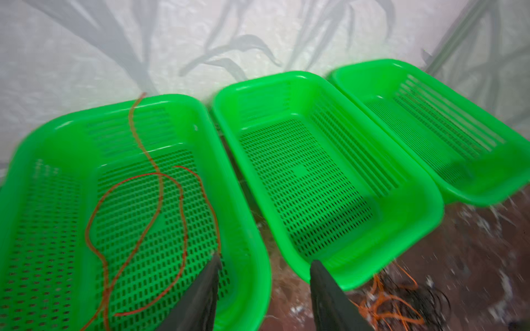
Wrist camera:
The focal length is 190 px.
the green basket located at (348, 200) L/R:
Right.
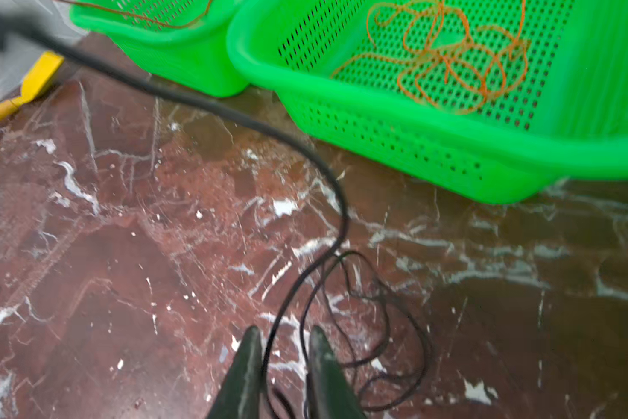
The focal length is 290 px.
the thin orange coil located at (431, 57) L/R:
Right.
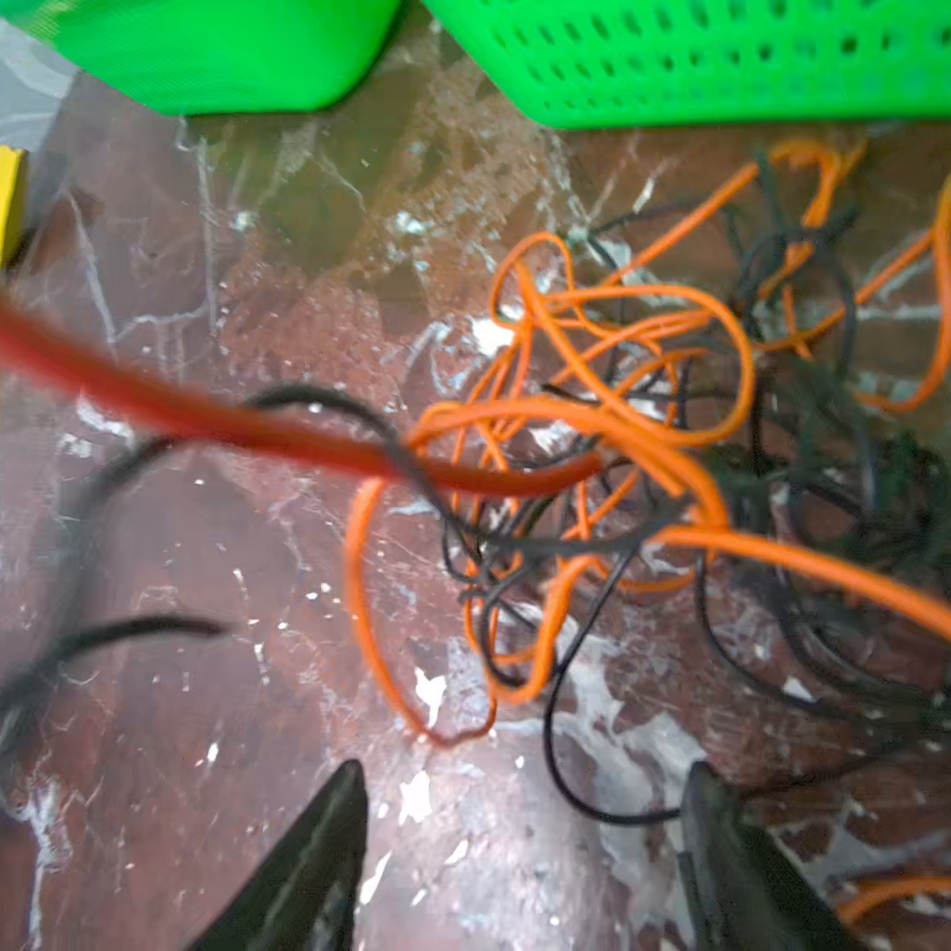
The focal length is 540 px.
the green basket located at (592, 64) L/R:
Right.
